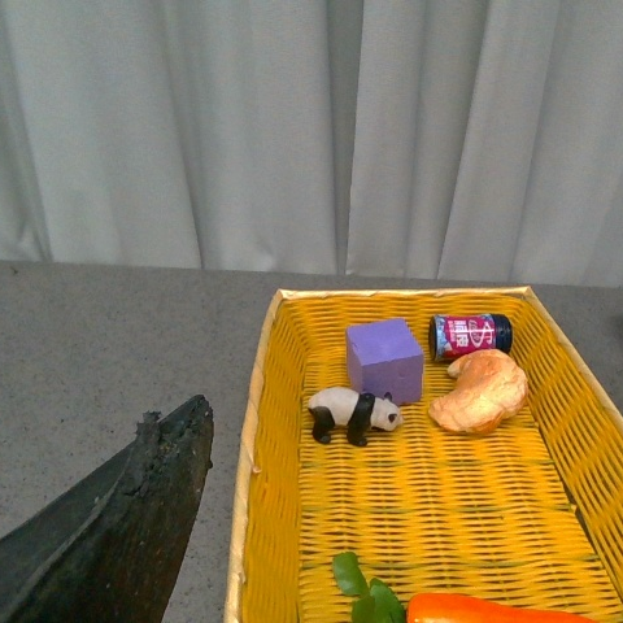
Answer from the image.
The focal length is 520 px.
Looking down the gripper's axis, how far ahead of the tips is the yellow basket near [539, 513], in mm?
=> 191 mm along the approach axis.
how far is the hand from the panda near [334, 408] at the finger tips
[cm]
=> roughly 33.7 cm
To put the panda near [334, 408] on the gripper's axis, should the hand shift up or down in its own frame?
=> In the gripper's own frame, pointing straight at the panda near [334, 408] requires the gripper to move down.
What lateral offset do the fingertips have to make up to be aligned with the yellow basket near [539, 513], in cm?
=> 11.6 cm to the right to line up with the yellow basket near [539, 513].
